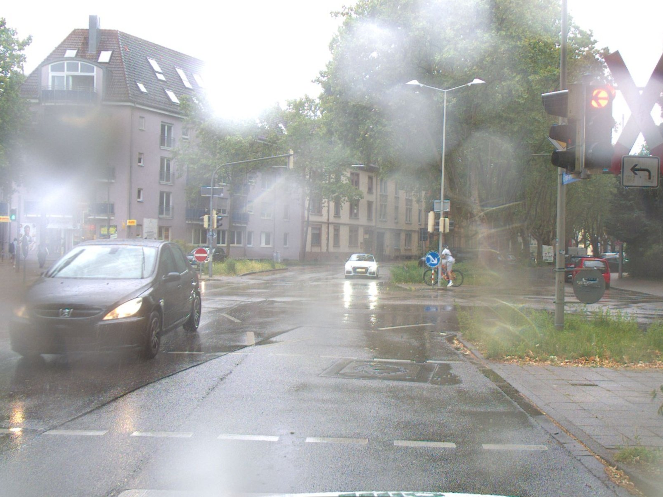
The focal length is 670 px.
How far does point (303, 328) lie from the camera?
1209cm

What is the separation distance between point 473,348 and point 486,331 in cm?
104

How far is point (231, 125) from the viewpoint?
180 ft

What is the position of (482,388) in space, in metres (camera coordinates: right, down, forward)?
(1.67, 1.48, 7.37)

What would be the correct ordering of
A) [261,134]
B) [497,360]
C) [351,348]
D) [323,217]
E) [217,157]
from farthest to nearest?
[323,217] → [261,134] → [217,157] → [351,348] → [497,360]

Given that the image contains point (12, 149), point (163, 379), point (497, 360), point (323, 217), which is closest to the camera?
point (163, 379)

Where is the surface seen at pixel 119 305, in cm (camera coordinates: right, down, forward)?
(-269, 69, 860)

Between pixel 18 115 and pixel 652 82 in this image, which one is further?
pixel 18 115

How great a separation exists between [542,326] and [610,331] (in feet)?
3.68

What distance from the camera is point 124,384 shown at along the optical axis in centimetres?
847

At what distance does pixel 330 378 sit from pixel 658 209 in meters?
39.5

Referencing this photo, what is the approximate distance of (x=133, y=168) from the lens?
2106 inches

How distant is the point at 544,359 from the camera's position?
912cm

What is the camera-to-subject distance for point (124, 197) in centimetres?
5331

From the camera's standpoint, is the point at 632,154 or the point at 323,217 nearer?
the point at 632,154

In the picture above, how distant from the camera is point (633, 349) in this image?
9451mm

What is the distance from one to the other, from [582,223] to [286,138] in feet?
194

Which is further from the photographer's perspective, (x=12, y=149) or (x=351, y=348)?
(x=12, y=149)

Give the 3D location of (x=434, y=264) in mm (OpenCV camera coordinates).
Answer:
(4251, 640, 27542)

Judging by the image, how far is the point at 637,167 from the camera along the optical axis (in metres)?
6.91

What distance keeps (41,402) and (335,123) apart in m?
28.1

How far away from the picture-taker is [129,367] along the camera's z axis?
8346 millimetres

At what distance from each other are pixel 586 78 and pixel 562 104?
1.13ft
